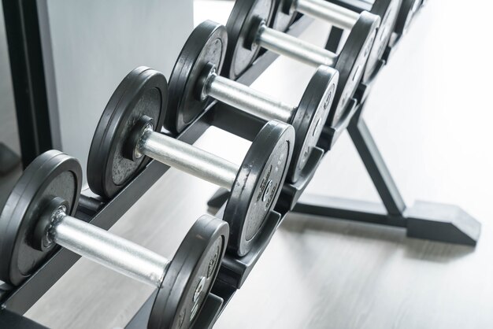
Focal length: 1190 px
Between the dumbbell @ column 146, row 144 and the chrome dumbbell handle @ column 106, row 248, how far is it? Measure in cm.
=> They're about 19.6 centimetres apart.
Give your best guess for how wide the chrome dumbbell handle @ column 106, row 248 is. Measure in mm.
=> I'd say 36 millimetres.
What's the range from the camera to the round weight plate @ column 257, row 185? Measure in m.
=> The depth is 1.440 metres.
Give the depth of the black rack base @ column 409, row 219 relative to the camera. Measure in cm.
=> Maybe 237.6 centimetres.
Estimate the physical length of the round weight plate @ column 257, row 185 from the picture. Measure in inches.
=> 6.6 inches end to end.
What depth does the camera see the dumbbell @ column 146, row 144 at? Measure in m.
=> Estimated at 1.537 metres.
